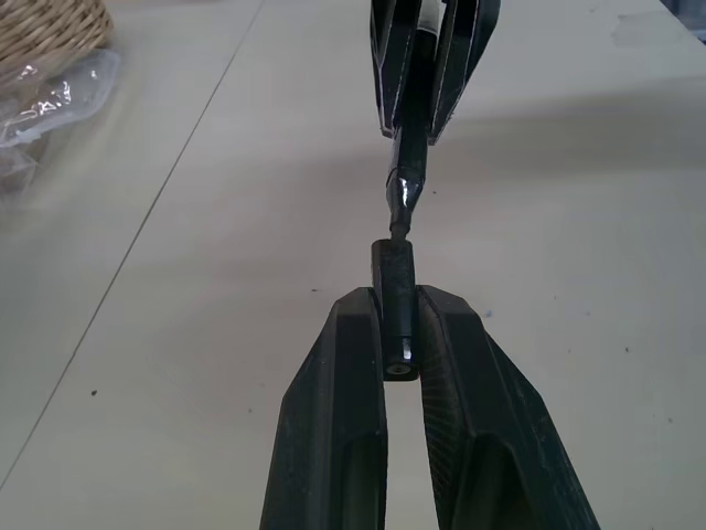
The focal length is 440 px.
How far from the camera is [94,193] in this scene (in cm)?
29.7

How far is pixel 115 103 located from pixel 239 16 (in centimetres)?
18.9

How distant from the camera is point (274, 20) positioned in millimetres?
457

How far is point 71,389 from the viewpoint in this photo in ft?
0.661

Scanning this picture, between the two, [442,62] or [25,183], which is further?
[25,183]

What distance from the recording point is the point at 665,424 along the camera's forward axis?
0.157m

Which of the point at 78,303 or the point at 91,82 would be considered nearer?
the point at 78,303

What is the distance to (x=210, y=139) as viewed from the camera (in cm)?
32.2

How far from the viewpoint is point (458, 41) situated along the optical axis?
112 mm

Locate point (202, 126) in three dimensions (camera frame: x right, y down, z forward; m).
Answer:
(-0.117, -0.109, 0.336)

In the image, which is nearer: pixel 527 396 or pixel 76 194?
pixel 527 396

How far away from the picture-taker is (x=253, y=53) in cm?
40.9

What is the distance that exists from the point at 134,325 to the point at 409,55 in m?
0.186

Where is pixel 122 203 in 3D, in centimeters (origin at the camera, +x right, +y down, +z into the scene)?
(-15.3, -4.2, 28.6)

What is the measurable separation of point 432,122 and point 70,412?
0.198 m

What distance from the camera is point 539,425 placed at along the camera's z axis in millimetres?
62

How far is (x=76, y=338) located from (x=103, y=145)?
18.3cm
